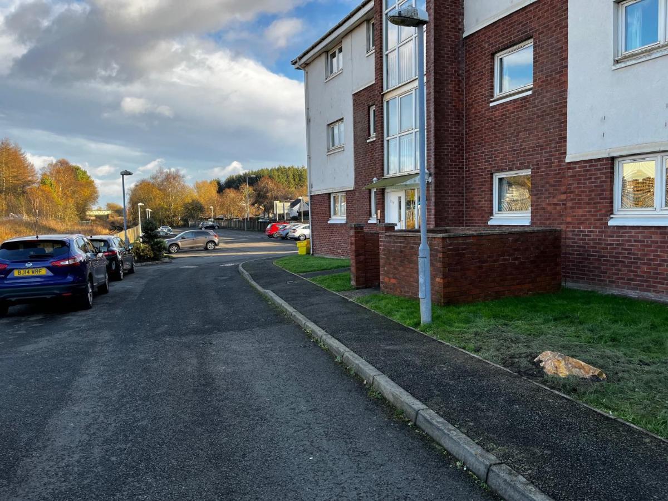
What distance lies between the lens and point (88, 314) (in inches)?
386

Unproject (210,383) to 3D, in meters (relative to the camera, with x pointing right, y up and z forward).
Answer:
(-1.33, -1.44, 5.21)

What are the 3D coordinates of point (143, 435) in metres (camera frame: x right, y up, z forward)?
(-1.56, -1.51, 3.95)

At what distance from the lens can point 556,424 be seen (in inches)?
144

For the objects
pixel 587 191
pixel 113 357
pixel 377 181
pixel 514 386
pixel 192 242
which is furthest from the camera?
pixel 192 242

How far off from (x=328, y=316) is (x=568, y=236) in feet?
16.9

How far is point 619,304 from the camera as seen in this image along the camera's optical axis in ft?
25.1

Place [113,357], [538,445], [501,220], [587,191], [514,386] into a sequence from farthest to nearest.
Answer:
[501,220]
[587,191]
[113,357]
[514,386]
[538,445]

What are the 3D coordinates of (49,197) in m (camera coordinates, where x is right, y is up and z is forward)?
(-30.94, 5.72, 52.31)

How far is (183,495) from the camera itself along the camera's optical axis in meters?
3.04

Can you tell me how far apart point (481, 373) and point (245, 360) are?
9.43ft

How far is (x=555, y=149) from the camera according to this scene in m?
9.88

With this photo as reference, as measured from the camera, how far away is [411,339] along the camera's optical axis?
6312 millimetres

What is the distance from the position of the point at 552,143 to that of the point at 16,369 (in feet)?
32.9

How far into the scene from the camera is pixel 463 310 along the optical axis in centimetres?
743

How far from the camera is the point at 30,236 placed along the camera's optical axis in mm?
10000

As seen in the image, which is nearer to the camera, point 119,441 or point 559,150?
point 119,441

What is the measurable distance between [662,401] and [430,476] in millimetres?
2170

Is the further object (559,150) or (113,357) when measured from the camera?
(559,150)

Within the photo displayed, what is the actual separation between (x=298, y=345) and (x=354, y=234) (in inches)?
177

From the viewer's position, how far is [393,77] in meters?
14.3

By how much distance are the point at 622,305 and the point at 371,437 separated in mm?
5662

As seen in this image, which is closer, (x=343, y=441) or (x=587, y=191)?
(x=343, y=441)
